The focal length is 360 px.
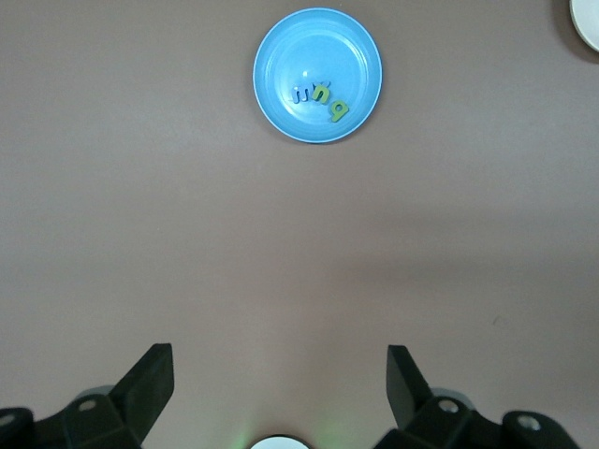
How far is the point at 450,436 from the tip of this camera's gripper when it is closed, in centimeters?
8.8

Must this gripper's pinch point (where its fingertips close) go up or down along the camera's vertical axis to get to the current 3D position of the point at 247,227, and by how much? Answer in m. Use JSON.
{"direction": "up", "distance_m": 0.064}

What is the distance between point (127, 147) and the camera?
605mm

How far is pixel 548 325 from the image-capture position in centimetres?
64.3

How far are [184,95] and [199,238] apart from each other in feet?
0.78

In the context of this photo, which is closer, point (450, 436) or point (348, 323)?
point (450, 436)

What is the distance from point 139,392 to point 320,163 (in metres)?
0.52

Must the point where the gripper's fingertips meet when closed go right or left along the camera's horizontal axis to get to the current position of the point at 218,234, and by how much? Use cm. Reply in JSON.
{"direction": "left", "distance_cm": 13.5}

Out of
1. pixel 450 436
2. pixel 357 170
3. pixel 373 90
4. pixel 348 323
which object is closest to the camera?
pixel 450 436

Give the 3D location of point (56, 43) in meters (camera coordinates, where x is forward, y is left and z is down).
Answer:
(0.580, 0.396, -0.298)

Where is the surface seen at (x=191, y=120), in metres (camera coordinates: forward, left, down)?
(0.596, 0.183, -0.179)

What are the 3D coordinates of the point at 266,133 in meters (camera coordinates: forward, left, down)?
(0.597, 0.060, -0.157)

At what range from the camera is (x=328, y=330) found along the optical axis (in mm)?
652

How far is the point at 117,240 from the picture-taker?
63.3cm

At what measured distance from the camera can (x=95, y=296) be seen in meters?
0.65

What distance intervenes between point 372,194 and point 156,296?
1.384 ft

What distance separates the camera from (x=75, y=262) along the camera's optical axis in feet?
2.10

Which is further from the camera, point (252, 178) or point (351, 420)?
point (351, 420)

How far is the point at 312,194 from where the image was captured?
61.2cm

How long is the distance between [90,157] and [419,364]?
0.68 metres

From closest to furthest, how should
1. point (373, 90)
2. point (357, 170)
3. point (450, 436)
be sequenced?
point (450, 436) → point (373, 90) → point (357, 170)

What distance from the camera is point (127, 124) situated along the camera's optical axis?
59.9cm

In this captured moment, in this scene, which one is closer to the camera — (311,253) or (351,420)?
(311,253)

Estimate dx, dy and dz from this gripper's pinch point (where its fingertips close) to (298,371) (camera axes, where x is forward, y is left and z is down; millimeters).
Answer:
(503, -2, 202)

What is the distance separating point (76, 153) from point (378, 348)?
626 millimetres

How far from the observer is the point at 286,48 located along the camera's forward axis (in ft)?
1.86

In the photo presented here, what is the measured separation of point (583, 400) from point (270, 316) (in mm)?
599
